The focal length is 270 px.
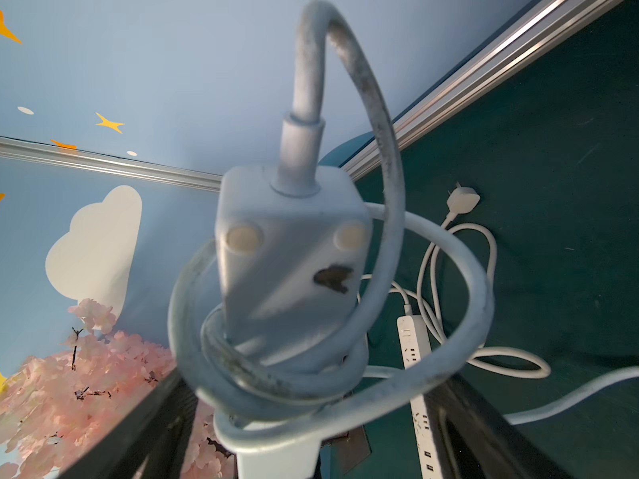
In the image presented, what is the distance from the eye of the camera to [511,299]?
335 mm

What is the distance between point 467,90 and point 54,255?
80.8 centimetres

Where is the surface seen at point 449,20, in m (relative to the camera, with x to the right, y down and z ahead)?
(0.150, -0.237, 0.309)

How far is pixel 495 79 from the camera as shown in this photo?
0.313 meters

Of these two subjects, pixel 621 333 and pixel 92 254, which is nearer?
pixel 621 333

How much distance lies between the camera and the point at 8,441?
1.302ft

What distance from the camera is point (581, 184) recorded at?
284 millimetres

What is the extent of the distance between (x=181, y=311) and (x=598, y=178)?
1.226 feet

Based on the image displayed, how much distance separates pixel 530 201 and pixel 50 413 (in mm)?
733

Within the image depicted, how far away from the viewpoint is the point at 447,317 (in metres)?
0.411

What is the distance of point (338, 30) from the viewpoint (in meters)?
0.061

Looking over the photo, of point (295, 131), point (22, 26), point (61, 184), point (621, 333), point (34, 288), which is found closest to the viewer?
point (295, 131)

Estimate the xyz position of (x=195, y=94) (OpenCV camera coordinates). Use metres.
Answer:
(-0.203, -0.220, 0.416)

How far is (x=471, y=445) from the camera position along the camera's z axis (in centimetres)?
6.7

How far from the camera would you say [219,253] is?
6.6 centimetres

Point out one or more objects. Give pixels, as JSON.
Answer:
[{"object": "grubby white cord", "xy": [390, 145]}]

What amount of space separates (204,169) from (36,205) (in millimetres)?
360
